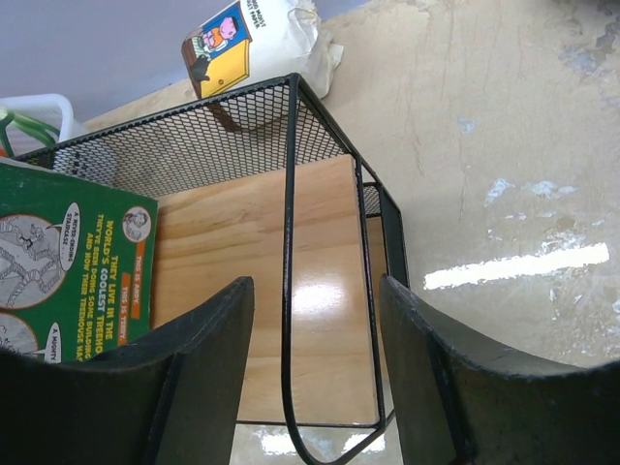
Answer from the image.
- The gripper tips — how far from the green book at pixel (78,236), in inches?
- It's 5.6 inches.
